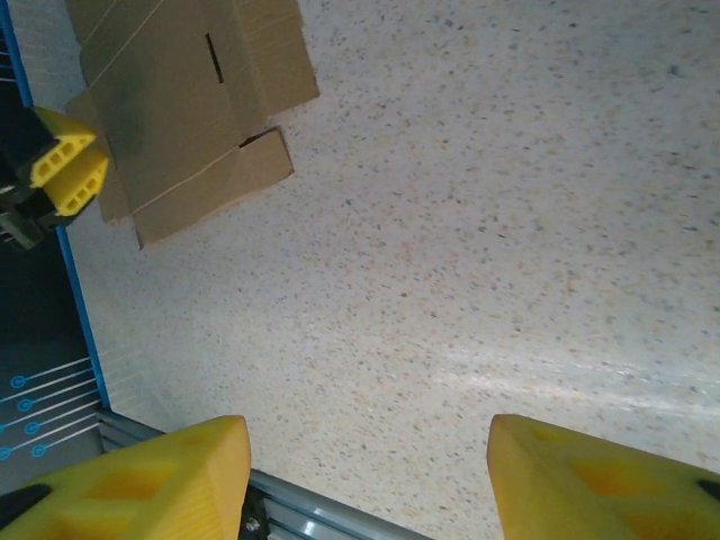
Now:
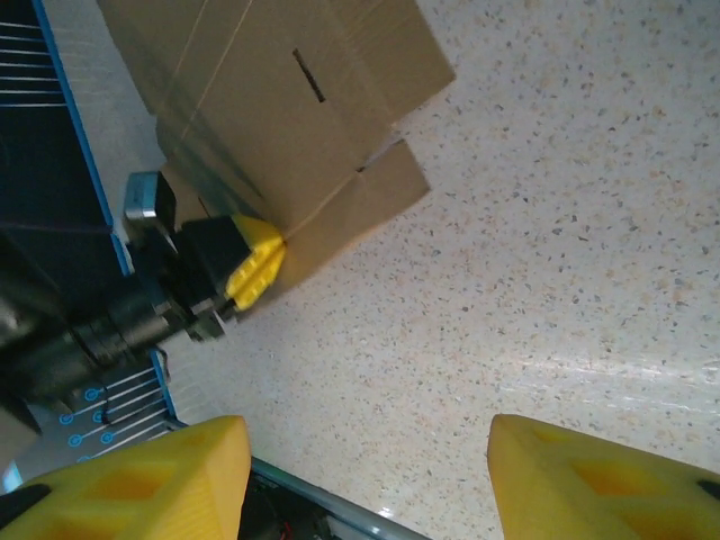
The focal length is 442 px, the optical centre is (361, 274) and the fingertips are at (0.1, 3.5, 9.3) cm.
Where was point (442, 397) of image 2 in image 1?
[380, 375]
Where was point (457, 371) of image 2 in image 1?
[394, 351]
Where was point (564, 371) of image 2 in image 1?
[483, 349]
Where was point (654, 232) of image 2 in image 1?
[554, 232]
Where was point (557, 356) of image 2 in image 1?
[477, 335]
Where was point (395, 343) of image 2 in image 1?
[340, 326]
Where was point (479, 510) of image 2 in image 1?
[407, 478]
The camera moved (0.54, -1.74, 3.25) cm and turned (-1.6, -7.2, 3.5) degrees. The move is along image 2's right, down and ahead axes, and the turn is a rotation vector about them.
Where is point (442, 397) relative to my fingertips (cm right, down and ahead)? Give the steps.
Same point in image 1: (380, 375)
Lens distortion: small
Corrected for the turn = (380, 375) rotated by (1.6, 7.2, -3.5) degrees = (442, 360)
Shift in y = 360 - 397 = -37 px
Pixels from centre = 360 - 274 = 86 px
Depth = (focal length * move down - pixels from centre * move ahead) / shift = (442 * (-1.74) - 86 * 3.25) / (-37) = (-769.08 - 279.5) / (-37) = -1048.58 / (-37) = 28.3 cm
Right of the camera = (x - centre x) * depth / focal length = (442 - 361) * 28.3 / 442 = 5.2 cm
Down from the camera = (y - centre y) * depth / focal length = (397 - 274) * 28.3 / 442 = 7.9 cm
Offset = (right, down, depth) - fingertips = (5.2, 7.9, 28.3) - (0.1, 3.5, 9.3) = (5.1, 4.4, 19.0) cm
Between the fingers? no
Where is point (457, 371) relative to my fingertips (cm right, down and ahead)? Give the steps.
Same point in image 1: (394, 351)
Lens distortion: small
Corrected for the turn = (394, 351) rotated by (1.6, 7.2, -3.5) degrees = (455, 336)
Shift in y = 336 - 371 = -35 px
Pixels from centre = 336 - 274 = 62 px
Depth = (focal length * move down - pixels from centre * move ahead) / shift = (442 * (-1.74) - 62 * 3.25) / (-35) = (-769.08 - 201.5) / (-35) = -970.58 / (-35) = 27.7 cm
Right of the camera = (x - centre x) * depth / focal length = (457 - 361) * 27.7 / 442 = 6.0 cm
Down from the camera = (y - centre y) * depth / focal length = (371 - 274) * 27.7 / 442 = 6.1 cm
Offset = (right, down, depth) - fingertips = (6.0, 6.1, 27.7) - (0.1, 3.5, 9.3) = (5.9, 2.6, 18.4) cm
Between the fingers? no
